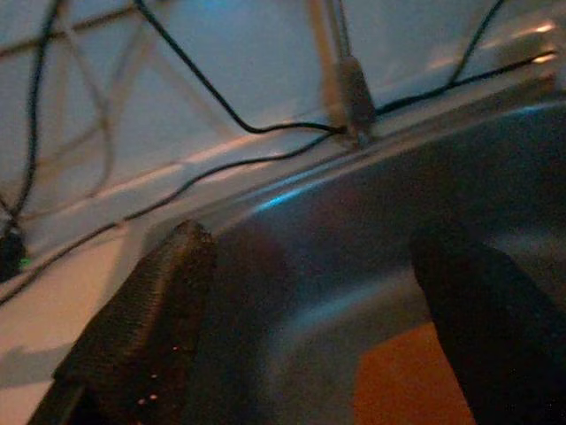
Input: What's the range from the camera to pixel (x=193, y=276) in metres? Format: JSON
Output: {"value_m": 0.083}
Input: How far is pixel (x=149, y=60) from where the picture was taken in metres? Format: JSON
Output: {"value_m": 0.359}
Input: please estimate depth for pixel (x=212, y=166)
Report lengths in metres. Format: JSON
Output: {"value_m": 0.433}
Input: What's the range from the camera to pixel (x=254, y=185) in metres? Format: JSON
Output: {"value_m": 0.407}
Input: Depth reading at pixel (x=376, y=310) in metres? Format: JSON
Output: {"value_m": 0.419}
